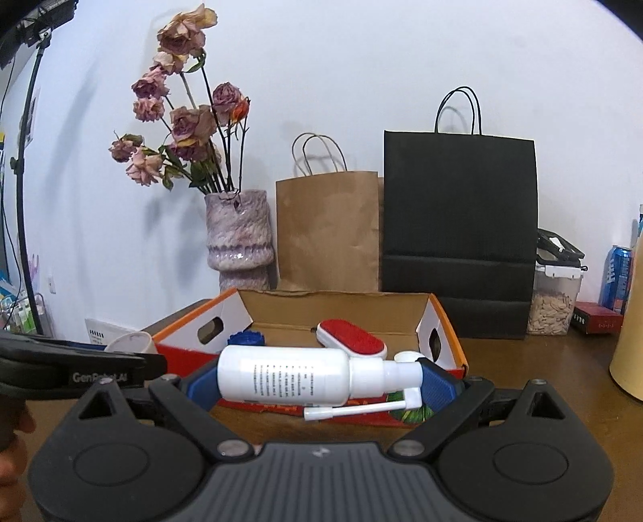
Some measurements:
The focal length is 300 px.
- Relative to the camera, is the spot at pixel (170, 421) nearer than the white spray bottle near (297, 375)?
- Yes.
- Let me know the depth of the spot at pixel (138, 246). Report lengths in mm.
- 765 millimeters.
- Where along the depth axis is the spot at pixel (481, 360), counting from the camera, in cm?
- 36.5 centimeters.
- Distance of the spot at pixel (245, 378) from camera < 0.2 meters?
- Yes.
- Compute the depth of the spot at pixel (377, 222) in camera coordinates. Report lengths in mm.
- 494 millimeters.
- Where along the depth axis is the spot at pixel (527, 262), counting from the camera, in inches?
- 15.1 inches.
